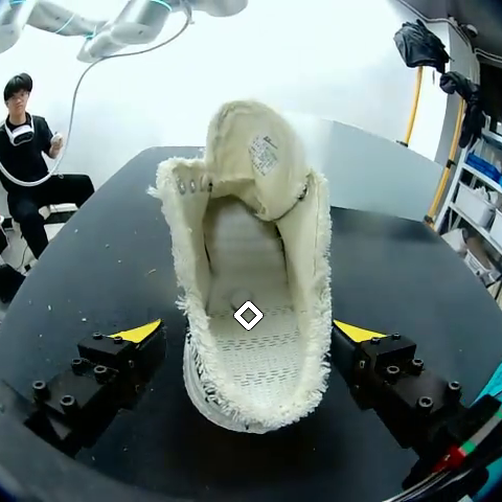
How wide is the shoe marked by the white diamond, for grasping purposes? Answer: Roughly 7.9cm.
